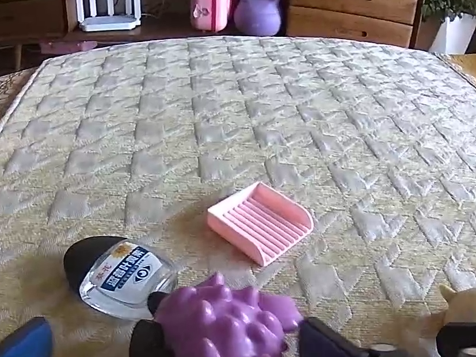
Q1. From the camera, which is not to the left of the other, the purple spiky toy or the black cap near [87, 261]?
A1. the purple spiky toy

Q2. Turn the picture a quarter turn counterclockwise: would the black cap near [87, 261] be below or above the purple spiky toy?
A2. below

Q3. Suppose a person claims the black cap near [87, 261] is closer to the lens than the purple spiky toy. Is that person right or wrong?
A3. wrong

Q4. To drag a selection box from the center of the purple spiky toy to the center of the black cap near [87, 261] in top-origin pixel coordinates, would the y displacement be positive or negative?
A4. negative

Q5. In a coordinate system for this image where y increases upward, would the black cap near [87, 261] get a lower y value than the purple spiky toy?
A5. no

